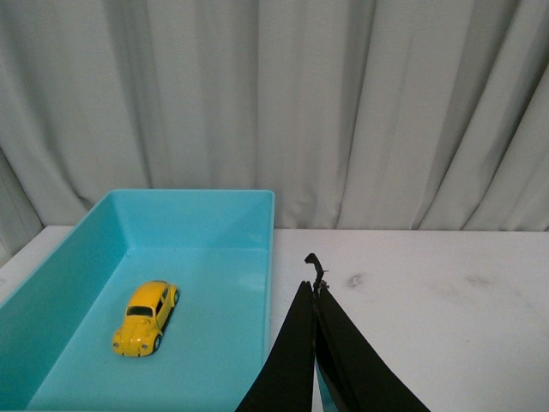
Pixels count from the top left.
### Measure the yellow beetle toy seen at (145, 319) for me, longest side. Use cm.
8.8 centimetres

### Not the length, the width: how wide is the yellow beetle toy seen at (145, 319), in cm?
4.6 centimetres

### Can you measure the turquoise bin seen at (257, 258) to the yellow beetle toy seen at (145, 319), in cm?
19.5 centimetres

### For this photo, is the yellow beetle toy seen at (145, 319) or the turquoise bin seen at (257, 258) closer to the camera?
the yellow beetle toy

